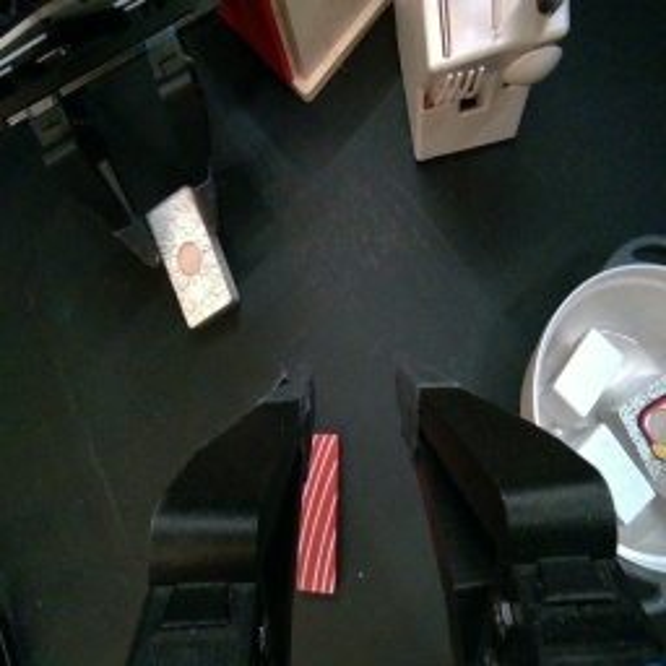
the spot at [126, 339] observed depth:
331 mm
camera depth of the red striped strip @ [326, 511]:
264 mm
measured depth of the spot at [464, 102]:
283 mm
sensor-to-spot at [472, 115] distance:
287 mm
